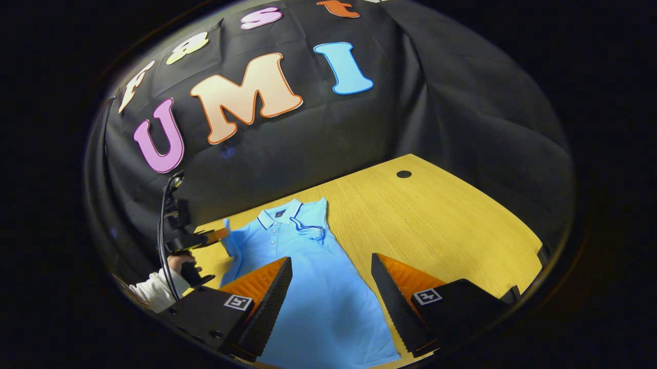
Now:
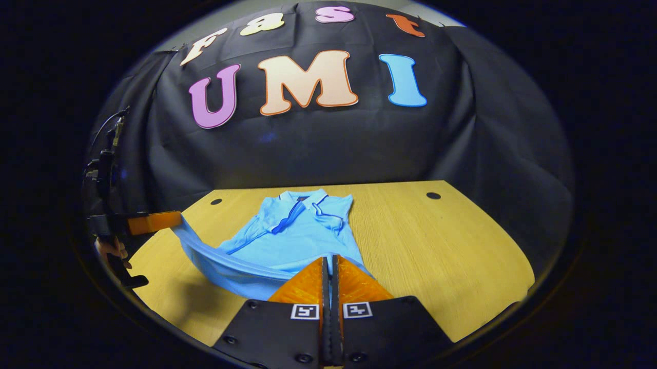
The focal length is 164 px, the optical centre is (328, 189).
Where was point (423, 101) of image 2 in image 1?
[369, 84]
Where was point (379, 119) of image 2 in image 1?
[328, 113]
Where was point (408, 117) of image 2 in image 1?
[358, 103]
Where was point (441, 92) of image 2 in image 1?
[385, 70]
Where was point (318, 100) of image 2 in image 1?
[262, 113]
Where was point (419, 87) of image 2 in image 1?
[362, 70]
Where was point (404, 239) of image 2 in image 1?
[387, 231]
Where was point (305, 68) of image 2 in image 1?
[239, 83]
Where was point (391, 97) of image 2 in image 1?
[335, 88]
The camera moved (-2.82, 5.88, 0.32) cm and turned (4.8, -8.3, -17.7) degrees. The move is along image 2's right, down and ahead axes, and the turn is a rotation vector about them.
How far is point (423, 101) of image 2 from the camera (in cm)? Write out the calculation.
Same point in image 1: (369, 84)
Lens distortion: too large to triangulate
Estimated depth ≈ 49.6 cm
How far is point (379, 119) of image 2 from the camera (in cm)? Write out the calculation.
Same point in image 1: (328, 113)
Lens distortion: too large to triangulate
Estimated depth ≈ 53.4 cm
